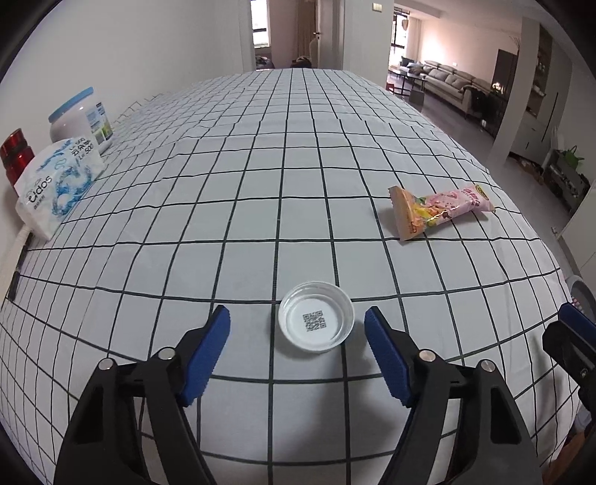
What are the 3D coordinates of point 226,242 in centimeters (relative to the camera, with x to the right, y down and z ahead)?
(-5.2, -0.5, 16.2)

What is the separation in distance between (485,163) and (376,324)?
9.416ft

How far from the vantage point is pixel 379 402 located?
96 millimetres

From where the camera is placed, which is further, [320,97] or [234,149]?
[320,97]

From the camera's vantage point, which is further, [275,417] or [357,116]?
[357,116]

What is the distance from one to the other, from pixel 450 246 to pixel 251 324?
6.36 inches

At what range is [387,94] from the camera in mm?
454

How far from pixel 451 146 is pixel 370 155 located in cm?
17.2

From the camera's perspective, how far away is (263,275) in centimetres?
14.5

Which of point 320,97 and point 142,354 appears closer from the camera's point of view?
point 142,354

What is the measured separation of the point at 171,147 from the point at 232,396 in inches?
12.45

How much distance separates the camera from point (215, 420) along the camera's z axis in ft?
0.29

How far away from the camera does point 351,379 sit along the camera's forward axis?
0.10 m

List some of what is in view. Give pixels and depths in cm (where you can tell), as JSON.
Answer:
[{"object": "red bottle", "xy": [15, 153]}, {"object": "white jar", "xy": [84, 119]}, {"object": "tissue pack", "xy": [56, 183]}, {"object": "white plastic lid", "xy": [317, 322], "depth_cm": 12.4}]

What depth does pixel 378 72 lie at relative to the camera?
4.936ft

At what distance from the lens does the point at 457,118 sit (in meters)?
2.73

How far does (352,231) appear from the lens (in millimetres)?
167

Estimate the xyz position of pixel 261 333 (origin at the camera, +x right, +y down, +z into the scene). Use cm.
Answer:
(-2.1, 4.7, 12.2)
